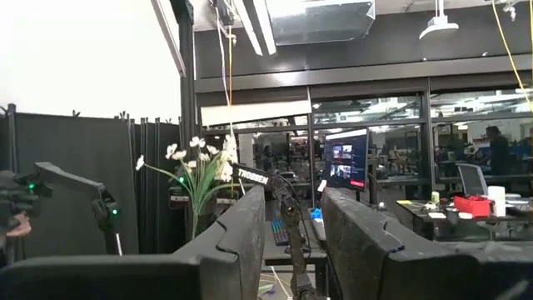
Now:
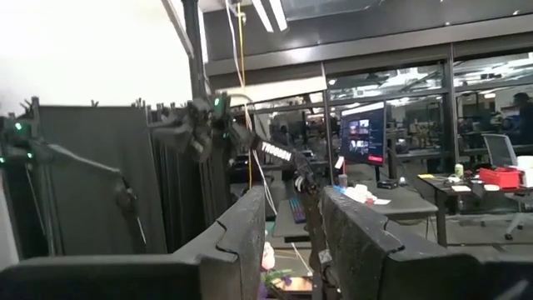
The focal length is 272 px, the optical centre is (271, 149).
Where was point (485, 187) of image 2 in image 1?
[460, 215]
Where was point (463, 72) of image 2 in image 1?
[439, 104]
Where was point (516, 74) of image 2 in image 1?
[486, 109]
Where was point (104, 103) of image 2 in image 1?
[86, 114]
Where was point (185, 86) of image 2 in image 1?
[173, 102]
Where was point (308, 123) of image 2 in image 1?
[291, 145]
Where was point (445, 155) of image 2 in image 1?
[422, 182]
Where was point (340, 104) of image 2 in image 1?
[323, 128]
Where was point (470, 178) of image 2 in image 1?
[446, 206]
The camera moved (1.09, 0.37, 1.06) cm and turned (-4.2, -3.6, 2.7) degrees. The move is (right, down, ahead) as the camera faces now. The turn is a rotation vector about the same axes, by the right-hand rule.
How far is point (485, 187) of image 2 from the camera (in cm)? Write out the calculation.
In image 1: (460, 215)
Lens distortion: small
Without the rotation = (460, 215) rotated by (4.2, 3.6, -2.7) degrees = (486, 187)
Parallax in x = 486 - 485 = 1 px, too small to triangulate
Depth by eye ~ 207.1 cm
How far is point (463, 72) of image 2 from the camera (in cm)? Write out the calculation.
In image 1: (439, 104)
Lens distortion: small
Without the rotation = (439, 104) rotated by (4.2, 3.6, -2.7) degrees = (464, 72)
Parallax in x = 464 - 463 = 1 px, too small to triangulate
Depth by eye ~ 339.6 cm
